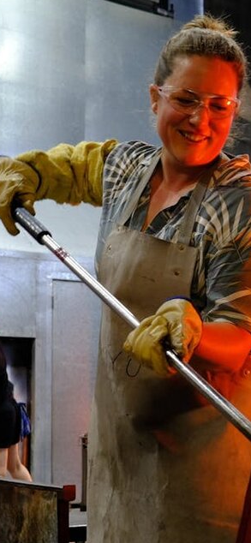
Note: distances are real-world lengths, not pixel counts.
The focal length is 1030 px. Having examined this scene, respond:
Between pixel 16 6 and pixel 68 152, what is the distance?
6844mm

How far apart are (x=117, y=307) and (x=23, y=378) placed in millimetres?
6979

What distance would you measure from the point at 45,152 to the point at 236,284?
3.51 feet

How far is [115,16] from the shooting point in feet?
33.5

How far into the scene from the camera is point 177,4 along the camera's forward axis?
11.1m

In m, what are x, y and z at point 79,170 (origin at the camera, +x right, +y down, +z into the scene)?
(-0.14, -0.31, 3.14)

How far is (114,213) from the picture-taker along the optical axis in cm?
278

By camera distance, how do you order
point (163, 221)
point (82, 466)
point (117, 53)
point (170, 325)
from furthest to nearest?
point (117, 53) > point (82, 466) > point (163, 221) > point (170, 325)

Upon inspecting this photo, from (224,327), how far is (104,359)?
45 centimetres

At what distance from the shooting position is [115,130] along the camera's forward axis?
33.3ft

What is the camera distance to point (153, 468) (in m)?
2.47

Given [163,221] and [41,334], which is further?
[41,334]

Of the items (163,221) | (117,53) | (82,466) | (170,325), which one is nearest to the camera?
(170,325)

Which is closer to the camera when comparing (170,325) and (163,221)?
(170,325)

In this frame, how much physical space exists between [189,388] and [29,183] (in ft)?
3.21

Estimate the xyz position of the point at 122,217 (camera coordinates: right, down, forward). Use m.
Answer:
(-0.01, -0.14, 2.70)

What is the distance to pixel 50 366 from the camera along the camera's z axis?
30.8 feet

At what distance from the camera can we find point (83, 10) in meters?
10.0

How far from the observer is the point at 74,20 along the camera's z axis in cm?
994

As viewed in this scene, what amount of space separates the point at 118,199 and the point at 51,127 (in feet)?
23.3

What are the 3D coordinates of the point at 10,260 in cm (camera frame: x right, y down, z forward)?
(-104, -10, 932)

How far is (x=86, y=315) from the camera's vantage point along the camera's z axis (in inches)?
381

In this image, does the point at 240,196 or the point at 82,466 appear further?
the point at 82,466
